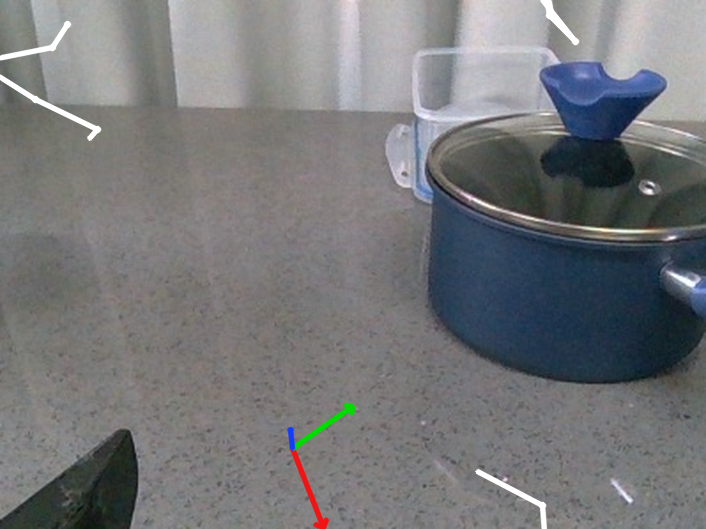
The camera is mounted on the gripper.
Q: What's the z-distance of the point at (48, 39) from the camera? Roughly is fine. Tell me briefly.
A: Maybe 78 cm.
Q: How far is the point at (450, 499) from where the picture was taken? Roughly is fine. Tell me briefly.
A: Close to 29 cm.
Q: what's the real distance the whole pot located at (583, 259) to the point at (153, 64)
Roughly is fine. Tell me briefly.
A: Roughly 63 cm in a straight line.
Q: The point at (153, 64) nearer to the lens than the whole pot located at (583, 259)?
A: No
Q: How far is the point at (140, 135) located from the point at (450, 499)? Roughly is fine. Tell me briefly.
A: Looks like 53 cm.
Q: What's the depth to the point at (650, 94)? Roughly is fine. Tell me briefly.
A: 34 cm, roughly.
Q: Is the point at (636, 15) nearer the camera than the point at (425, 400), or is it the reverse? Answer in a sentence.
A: The point at (425, 400) is closer.
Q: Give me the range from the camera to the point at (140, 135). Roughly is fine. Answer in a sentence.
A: The camera is 70 cm from the point at (140, 135).
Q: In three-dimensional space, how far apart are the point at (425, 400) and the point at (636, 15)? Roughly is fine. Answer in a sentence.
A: It comes to 54 cm.
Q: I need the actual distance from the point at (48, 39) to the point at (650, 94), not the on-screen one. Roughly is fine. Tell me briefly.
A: Roughly 67 cm.
